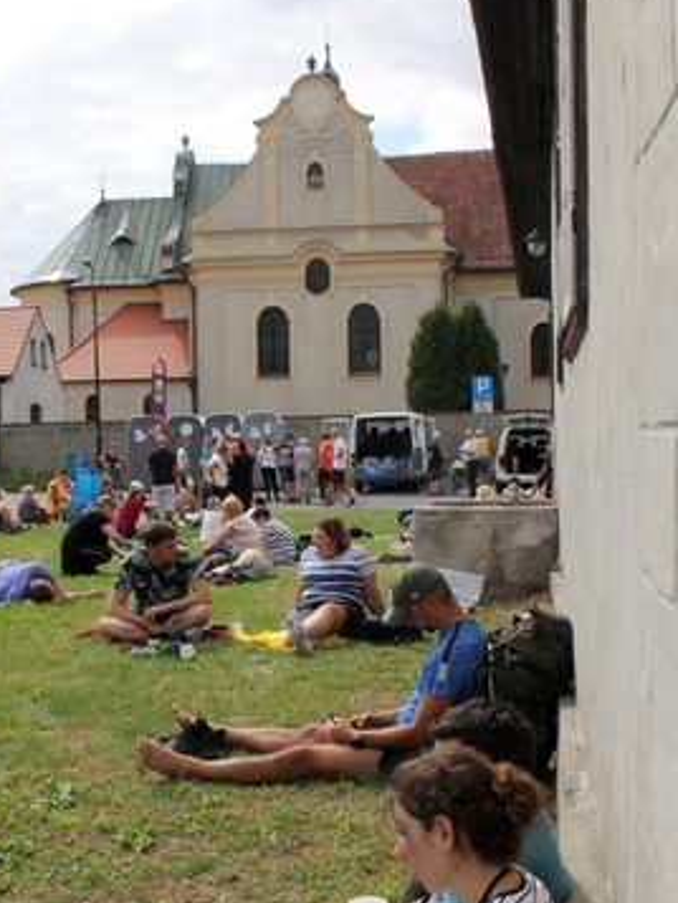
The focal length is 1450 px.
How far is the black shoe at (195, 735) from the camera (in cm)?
782.4
